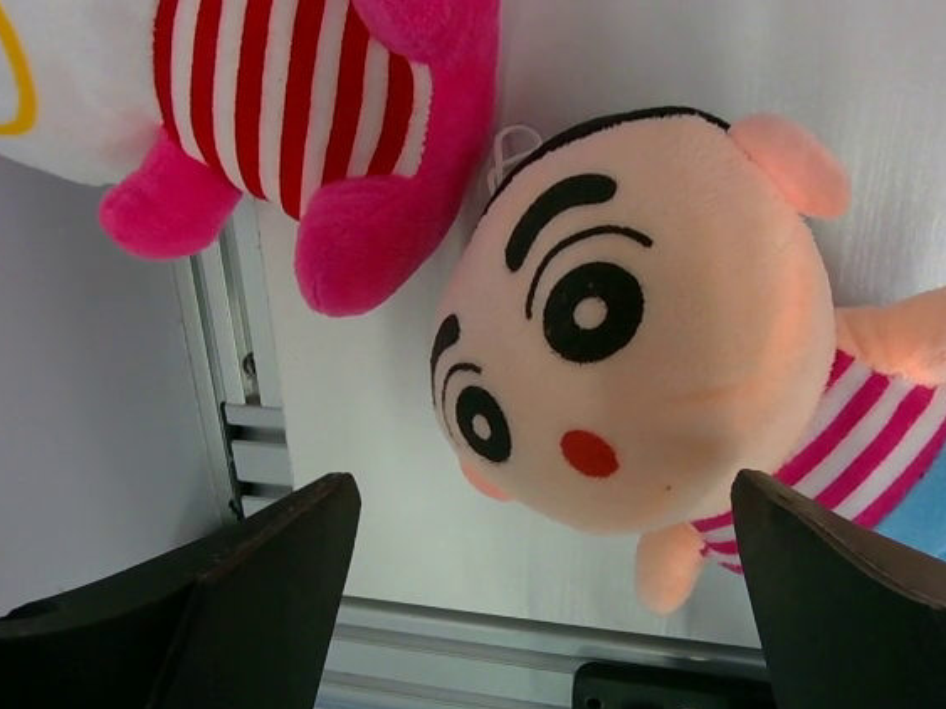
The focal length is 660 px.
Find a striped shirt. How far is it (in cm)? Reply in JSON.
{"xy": [281, 93], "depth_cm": 17.2}
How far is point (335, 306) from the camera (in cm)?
18.0
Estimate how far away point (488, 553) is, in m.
0.28
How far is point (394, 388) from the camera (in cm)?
26.4
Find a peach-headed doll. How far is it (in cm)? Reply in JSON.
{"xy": [647, 343], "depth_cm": 13.8}
